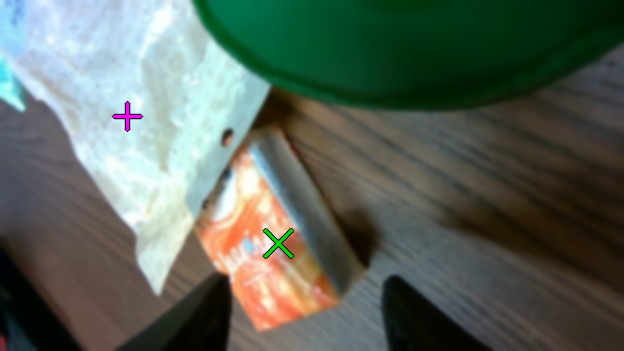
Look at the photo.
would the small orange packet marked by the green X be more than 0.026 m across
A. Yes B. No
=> A
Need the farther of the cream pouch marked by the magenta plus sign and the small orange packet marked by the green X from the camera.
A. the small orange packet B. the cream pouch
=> B
